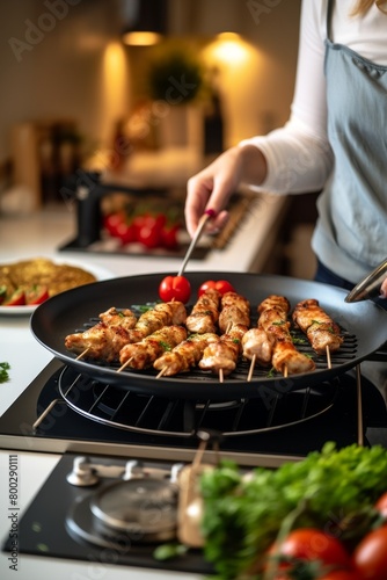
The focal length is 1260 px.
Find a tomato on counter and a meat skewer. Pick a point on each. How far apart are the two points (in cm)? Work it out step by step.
Tomato on counter: at (311, 550), depth ≈ 102.7 cm
Meat skewer: at (229, 338), depth ≈ 142.5 cm
Offset in the image plane ≈ 16.7 cm
Depth offset = 142.5 - 102.7 = 39.8 cm
Distance = sqrt(offset in the image plane^2 + depth offset^2) = sqrt(16.7^2 + 39.8^2) = 43.2 cm
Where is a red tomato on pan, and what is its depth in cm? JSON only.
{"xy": [217, 287], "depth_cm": 156.9}
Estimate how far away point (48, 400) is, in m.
1.355
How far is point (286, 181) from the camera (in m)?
1.684
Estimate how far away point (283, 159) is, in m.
1.669
